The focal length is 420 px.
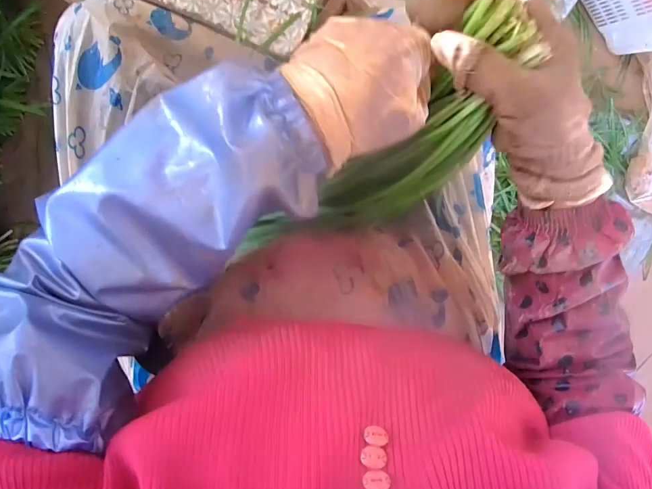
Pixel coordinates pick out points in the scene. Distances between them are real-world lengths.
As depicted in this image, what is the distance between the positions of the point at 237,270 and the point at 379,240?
12.6cm

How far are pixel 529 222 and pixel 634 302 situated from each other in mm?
1091

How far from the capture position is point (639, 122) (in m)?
0.832

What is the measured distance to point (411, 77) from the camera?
0.207 meters

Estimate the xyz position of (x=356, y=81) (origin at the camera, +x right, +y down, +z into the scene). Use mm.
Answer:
(15, -83, 201)

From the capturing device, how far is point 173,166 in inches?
7.76

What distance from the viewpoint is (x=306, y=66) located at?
8.29 inches

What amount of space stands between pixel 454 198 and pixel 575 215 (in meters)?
0.165

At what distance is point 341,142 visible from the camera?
0.212m

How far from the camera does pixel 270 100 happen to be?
0.195m

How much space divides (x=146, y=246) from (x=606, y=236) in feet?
0.888

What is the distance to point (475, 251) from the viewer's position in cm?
38.6

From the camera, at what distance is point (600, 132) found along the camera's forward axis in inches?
32.02

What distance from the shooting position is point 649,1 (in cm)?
56.9

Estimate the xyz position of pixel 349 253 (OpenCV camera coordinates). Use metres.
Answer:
(0.018, 0.007, 0.316)

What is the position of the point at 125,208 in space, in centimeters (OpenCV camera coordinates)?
(-10.0, -1.5, 18.9)
